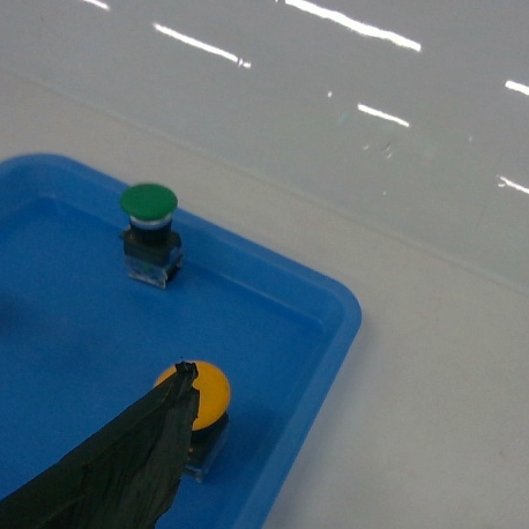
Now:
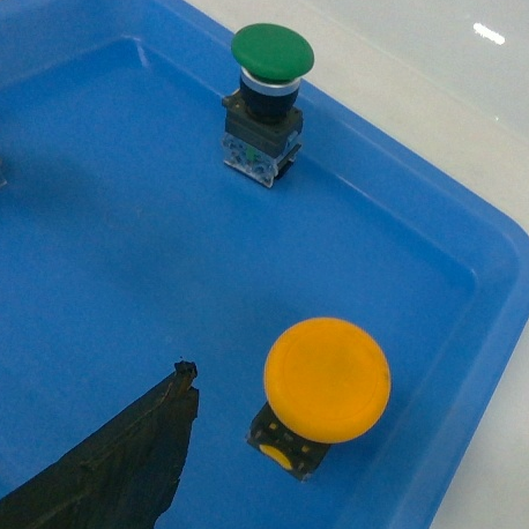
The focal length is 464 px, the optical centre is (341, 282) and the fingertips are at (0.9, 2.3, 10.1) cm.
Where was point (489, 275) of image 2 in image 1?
[329, 321]
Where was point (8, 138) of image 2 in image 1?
out of view
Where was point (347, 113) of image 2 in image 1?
[214, 227]
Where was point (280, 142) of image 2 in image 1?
[164, 257]
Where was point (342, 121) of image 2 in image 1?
[212, 233]
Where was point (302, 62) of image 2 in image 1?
[170, 205]
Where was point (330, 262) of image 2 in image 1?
[214, 333]
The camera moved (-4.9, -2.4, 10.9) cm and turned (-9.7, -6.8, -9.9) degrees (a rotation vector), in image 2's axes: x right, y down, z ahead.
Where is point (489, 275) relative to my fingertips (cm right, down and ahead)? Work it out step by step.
In image 1: (329, 321)
Lens distortion: small
Corrected for the turn = (329, 321) rotated by (9.7, 6.8, 9.9) degrees = (384, 245)
Shift in x = 384 - 489 = -105 px
Pixels from centre = 384 - 341 = 43 px
Depth = (focal length * move right - pixels from centre * move ahead) / shift = (464 * (-4.9) - 43 * 10.9) / (-105) = (-2273.6 - 468.7) / (-105) = -2742.3 / (-105) = 26.1 cm
Right of the camera = (x - centre x) * depth / focal length = (489 - 341) * 26.1 / 464 = 8.3 cm
Down from the camera = (y - centre y) * depth / focal length = (275 - 282) * 26.1 / 464 = -0.4 cm
From the fingertips = (right, down, depth) - fingertips = (8.3, -0.4, 26.1) - (0.9, 2.3, 10.1) = (7.4, -2.7, 16.0) cm
Would closing now pinch that exact spot? no
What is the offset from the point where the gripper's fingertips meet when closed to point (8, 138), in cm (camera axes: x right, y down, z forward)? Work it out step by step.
In image 1: out of view, so can't triangulate
Estimated depth: about 24.4 cm
Right of the camera: about -17.6 cm
Down from the camera: about -7.7 cm
From the fingertips = (right, down, depth) - fingertips = (-17.6, -7.7, 24.4) - (0.9, 2.3, 10.1) = (-18.5, -10.0, 14.3) cm
Would closing now pinch that exact spot? no
